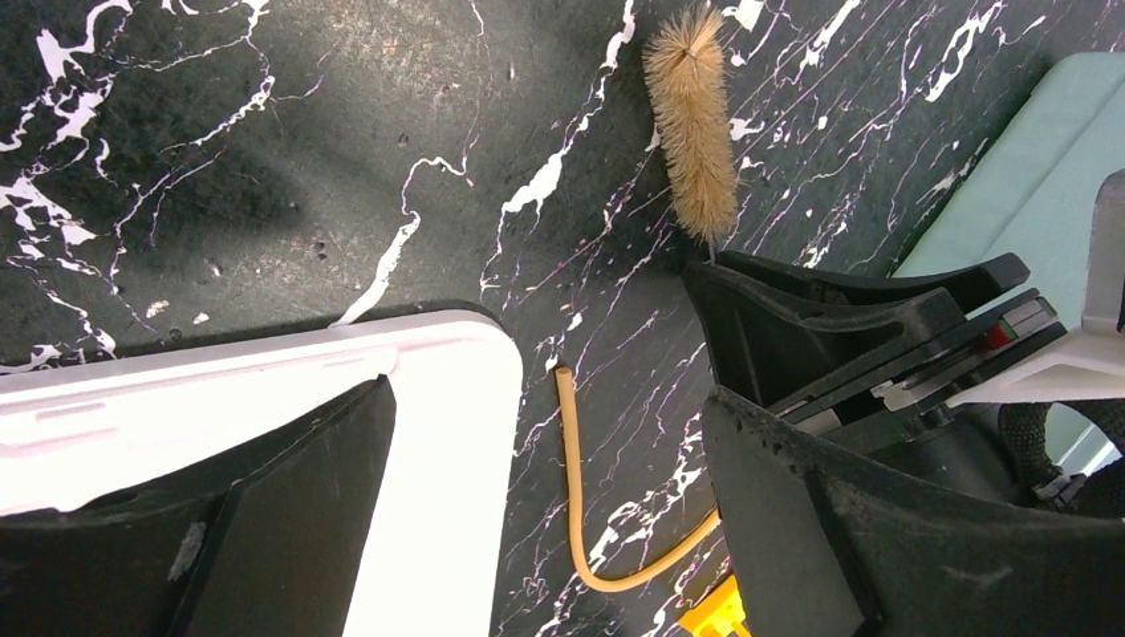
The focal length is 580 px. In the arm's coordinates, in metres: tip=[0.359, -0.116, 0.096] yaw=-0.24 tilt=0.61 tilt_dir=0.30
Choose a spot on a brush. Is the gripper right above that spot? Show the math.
Brush: pixel (681, 49)
Where the gripper would land: (432, 269)
Gap right in the image ≈ 0.095 m
Gap up in the image ≈ 0.067 m
Image right, in the arm's axes = (cos(yaw), sin(yaw)) = (cos(-0.24), sin(-0.24)) = (0.971, -0.238)
Image up, in the arm's axes = (-sin(yaw), cos(yaw)) = (0.238, 0.971)
Move = gap right * image right + gap up * image up = 0.095 * (0.971, -0.238) + 0.067 * (0.238, 0.971) = (0.108, 0.042) m
New position = tip + move = (0.359, -0.116) + (0.108, 0.042) = (0.467, -0.074) m
Length of the move = sqrt(0.108^2 + 0.042^2) = 0.116 m
Lined up (within 0.02 m)? 0.116 >= 0.02, so no
